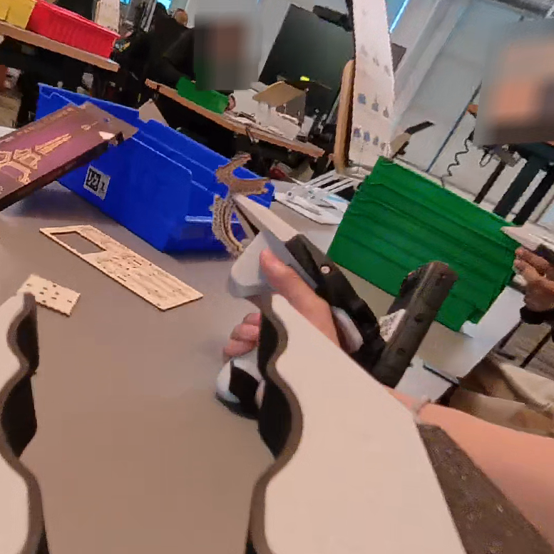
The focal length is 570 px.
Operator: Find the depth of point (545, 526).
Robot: It's about 0.432m away.
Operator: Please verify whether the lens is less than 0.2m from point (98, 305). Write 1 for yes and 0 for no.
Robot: 0
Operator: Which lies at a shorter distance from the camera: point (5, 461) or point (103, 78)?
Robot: Point (5, 461) is nearer.
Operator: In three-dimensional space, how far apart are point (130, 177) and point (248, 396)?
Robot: My estimate is 0.375m.
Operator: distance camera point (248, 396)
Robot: It's 0.434m away.
